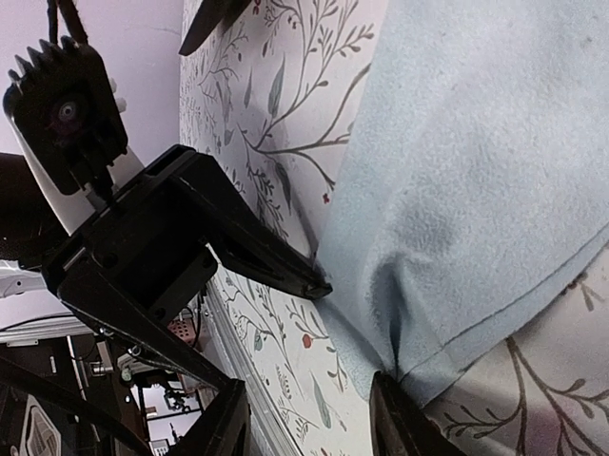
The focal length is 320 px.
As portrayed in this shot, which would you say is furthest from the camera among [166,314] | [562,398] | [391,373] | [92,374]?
[92,374]

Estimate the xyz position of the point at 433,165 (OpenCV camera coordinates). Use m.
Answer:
(0.028, -0.013, 0.068)

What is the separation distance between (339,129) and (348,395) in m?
0.10

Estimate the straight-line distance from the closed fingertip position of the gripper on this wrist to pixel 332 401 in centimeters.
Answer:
4.7

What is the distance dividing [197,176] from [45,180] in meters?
0.07

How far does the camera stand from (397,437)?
6.7 centimetres

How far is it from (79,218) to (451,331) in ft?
0.51

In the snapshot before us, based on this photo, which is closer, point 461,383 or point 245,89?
point 461,383

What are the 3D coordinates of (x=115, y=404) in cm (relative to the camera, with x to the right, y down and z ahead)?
(-63.1, 59.1, 83.5)

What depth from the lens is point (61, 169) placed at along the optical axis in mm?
90

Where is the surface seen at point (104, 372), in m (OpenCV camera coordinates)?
(-0.624, 0.455, 0.799)

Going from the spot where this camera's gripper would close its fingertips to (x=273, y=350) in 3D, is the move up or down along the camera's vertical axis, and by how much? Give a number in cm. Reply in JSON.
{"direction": "down", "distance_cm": 2.7}

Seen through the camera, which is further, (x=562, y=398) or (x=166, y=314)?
(x=166, y=314)

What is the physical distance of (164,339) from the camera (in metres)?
0.10

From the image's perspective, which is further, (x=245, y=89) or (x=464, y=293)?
(x=245, y=89)

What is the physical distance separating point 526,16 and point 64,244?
181mm

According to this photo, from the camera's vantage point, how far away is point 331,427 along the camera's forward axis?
13.5 cm

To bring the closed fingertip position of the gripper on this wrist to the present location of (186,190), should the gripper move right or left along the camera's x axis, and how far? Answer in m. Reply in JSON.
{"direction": "left", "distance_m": 0.053}

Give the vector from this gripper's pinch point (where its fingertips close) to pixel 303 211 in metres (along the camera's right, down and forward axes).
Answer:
(-0.003, -0.058, 0.041)

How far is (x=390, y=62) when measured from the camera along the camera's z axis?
75mm

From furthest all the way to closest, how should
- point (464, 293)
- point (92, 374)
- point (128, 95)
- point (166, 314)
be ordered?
1. point (92, 374)
2. point (128, 95)
3. point (166, 314)
4. point (464, 293)

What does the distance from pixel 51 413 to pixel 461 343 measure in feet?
15.95

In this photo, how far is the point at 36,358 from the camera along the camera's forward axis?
0.70 m

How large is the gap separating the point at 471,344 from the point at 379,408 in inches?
1.40

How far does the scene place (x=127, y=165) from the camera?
0.469 ft

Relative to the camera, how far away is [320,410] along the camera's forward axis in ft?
0.47

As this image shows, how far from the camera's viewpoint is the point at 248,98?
182mm
